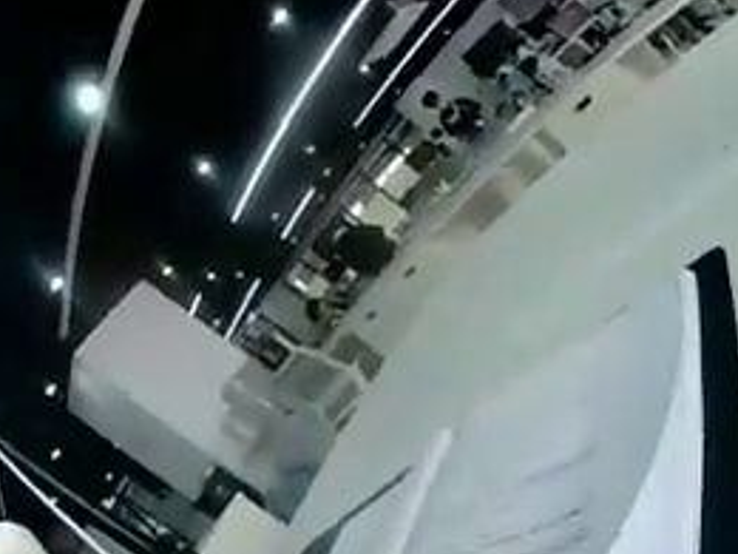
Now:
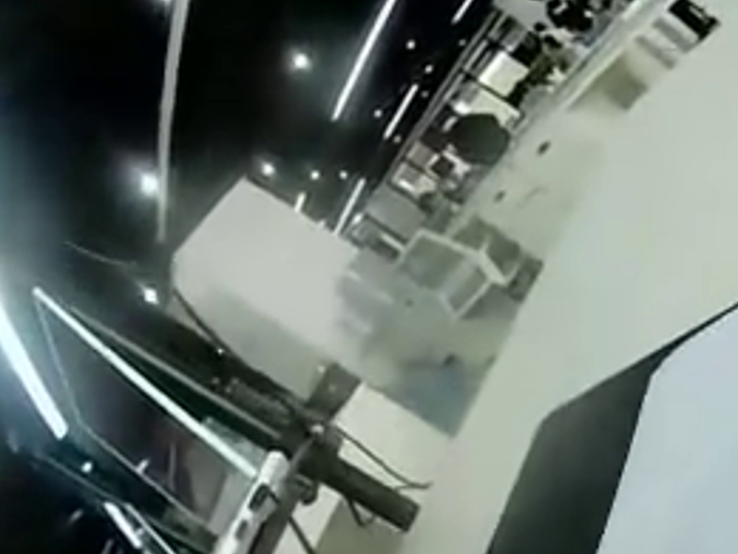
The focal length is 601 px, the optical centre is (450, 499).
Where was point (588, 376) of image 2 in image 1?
[333, 521]
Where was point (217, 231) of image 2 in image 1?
[116, 330]
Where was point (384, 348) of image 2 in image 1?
[266, 453]
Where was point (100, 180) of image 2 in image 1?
[13, 275]
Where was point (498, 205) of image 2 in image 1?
[368, 324]
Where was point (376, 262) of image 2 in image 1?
[259, 372]
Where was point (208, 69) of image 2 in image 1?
[120, 170]
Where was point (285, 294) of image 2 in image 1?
[176, 395]
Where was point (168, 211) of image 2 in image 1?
[72, 309]
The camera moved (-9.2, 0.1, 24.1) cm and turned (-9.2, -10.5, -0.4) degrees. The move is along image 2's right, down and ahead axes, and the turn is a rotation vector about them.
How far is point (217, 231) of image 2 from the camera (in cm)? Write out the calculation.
Same point in image 1: (116, 330)
Lens distortion: too large to triangulate
Depth by eye ~ 412.8 cm
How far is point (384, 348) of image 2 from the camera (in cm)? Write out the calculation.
Same point in image 1: (266, 453)
Lens distortion: small
Corrected for the turn = (266, 453) rotated by (9.2, 10.5, 0.4) degrees = (379, 356)
Shift in y = 356 - 348 = 8 px, too small to triangulate
Depth by eye ~ 406.3 cm
